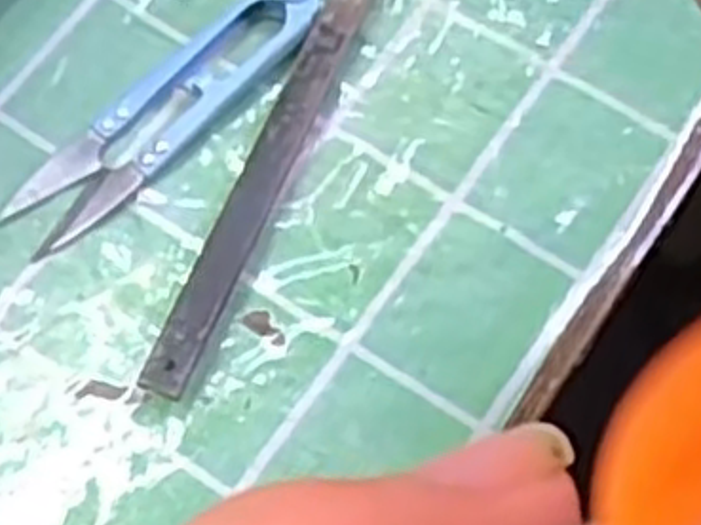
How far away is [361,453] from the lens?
0.952 feet

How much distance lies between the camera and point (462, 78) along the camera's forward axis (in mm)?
336

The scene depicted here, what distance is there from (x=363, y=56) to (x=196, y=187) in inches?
2.32

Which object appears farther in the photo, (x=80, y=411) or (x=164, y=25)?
(x=164, y=25)

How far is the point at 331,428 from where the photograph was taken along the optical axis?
292 millimetres

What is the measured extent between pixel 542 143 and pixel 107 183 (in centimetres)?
11.4

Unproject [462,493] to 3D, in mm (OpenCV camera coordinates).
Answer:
(7, 13, 71)

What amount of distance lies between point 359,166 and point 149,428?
0.089m

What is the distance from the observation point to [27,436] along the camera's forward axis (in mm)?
287

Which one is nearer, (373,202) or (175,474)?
(175,474)

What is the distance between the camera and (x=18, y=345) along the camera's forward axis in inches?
11.68

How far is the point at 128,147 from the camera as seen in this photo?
0.321 metres

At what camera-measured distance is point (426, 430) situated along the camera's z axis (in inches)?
11.57

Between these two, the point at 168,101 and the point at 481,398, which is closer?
the point at 481,398

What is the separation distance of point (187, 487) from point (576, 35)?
0.533 feet

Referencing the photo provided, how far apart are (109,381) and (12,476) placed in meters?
0.033

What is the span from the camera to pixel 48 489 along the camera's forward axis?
28.1cm

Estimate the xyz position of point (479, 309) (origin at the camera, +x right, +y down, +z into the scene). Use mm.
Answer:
(32, 12, 308)

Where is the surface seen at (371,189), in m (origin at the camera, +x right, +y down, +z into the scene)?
(0.005, -0.019, 0.321)

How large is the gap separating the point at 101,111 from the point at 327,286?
0.078 m

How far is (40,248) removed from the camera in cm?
30.8
